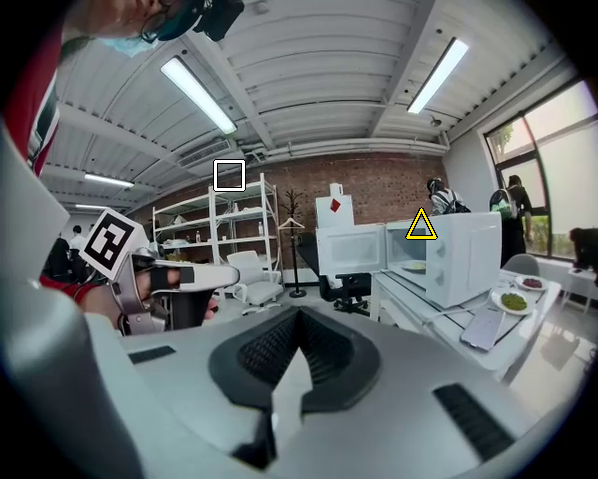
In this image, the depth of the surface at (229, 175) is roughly 2.72 m.
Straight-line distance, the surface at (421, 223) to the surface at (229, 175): 3.29 m.
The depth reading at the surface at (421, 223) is 0.36 m.
